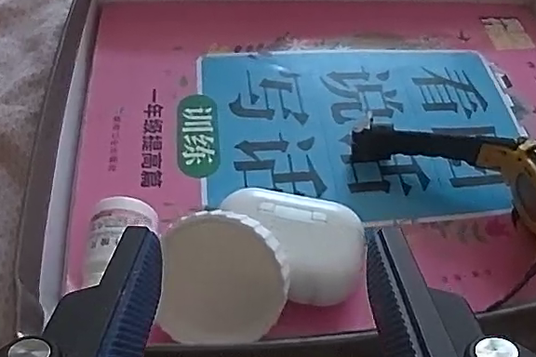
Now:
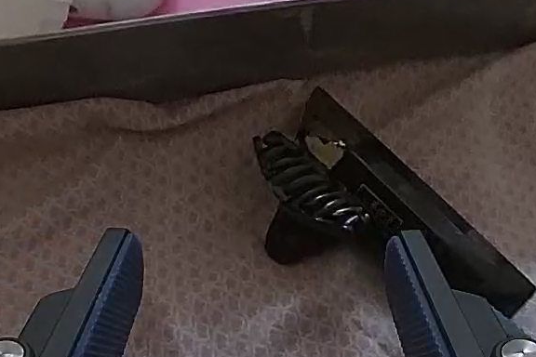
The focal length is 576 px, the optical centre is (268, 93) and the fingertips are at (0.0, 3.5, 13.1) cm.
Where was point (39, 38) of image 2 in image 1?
[273, 344]
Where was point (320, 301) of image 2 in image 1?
out of view
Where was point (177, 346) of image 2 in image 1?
out of view
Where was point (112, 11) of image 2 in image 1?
[316, 301]
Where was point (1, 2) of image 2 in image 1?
[238, 304]
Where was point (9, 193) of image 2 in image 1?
out of view
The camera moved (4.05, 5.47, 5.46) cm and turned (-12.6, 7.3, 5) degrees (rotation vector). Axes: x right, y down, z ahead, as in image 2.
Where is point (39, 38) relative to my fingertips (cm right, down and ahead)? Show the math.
Same point in image 1: (273, 344)
Lens distortion: too large to triangulate
Depth ≈ 13.0 cm
Right of the camera ≈ -5.5 cm
Down from the camera ≈ -1.3 cm
From the fingertips = (right, down, depth) - fingertips = (-5.5, -1.3, 13.0) - (0.0, 3.5, 13.1) = (-5.5, -4.8, -0.1) cm
Between the fingers? no
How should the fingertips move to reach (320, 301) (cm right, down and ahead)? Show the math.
Same point in image 1: out of view, so can't triangulate
Depth ≈ 14.1 cm
Right of the camera ≈ 1.3 cm
Down from the camera ≈ 5.4 cm
From the fingertips = (right, down, depth) - fingertips = (1.3, 5.4, 14.1) - (0.0, 3.5, 13.1) = (1.3, 1.9, 1.0) cm
Between the fingers? no
